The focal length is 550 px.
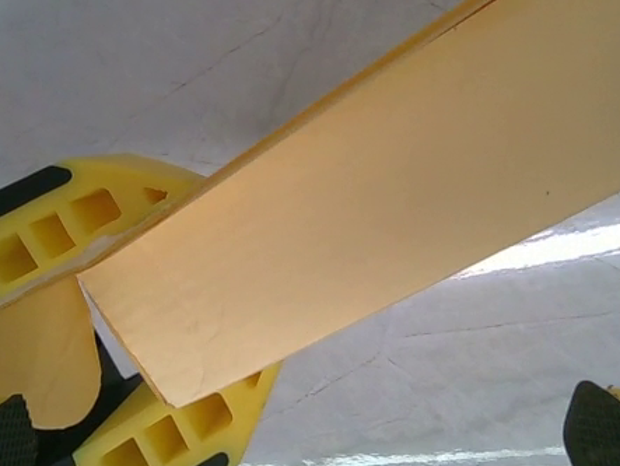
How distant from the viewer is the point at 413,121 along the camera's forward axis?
9.1cm

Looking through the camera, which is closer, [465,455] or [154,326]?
[154,326]

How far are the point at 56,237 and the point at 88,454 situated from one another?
55mm

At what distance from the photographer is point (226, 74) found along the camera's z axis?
0.265 m

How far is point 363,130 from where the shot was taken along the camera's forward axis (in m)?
0.092

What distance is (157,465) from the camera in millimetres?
139

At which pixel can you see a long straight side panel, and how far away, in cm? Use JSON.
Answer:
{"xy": [437, 199], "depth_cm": 9.5}

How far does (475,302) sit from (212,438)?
6.93 inches

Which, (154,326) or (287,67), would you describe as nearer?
(154,326)

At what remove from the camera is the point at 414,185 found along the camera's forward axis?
95mm

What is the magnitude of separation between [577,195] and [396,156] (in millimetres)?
31

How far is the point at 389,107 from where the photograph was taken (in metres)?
0.090

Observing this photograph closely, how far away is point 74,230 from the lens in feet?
0.447

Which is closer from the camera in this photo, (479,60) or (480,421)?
(479,60)

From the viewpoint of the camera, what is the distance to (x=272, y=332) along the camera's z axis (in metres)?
0.113

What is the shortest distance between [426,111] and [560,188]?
0.026 m

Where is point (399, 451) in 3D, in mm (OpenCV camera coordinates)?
(53, 129, 330)

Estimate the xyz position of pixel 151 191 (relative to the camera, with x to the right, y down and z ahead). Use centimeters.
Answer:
(-4.1, -1.1, 14.0)
